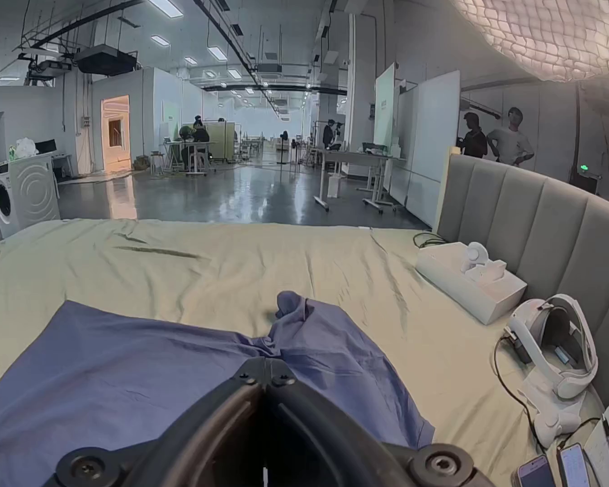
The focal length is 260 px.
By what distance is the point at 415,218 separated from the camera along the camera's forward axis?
328.3 centimetres

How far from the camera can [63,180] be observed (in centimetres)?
476.7

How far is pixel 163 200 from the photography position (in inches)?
130.17

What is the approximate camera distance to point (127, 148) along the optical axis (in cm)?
603.2

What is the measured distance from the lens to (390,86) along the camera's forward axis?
3437 millimetres

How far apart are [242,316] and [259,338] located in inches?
3.46

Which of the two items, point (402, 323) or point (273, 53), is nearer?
point (402, 323)

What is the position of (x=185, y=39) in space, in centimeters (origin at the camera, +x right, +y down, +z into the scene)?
(-304.5, -583.6, 520.5)

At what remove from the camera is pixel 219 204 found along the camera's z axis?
10.633ft

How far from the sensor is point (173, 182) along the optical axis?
14.975 ft

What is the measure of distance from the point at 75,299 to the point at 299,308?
493mm

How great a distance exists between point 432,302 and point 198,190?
4.070 metres

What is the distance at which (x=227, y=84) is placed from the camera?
20.651 feet

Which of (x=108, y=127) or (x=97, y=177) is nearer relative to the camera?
(x=97, y=177)

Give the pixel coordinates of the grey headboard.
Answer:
(581, 259)

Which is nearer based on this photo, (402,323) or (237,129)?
(402,323)

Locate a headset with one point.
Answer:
[553, 342]

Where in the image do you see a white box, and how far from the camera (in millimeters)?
(467, 281), 559 millimeters

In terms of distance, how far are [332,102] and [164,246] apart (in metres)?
7.082

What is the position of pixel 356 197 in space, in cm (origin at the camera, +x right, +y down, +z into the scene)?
(85.3, -74.4, 412.0)
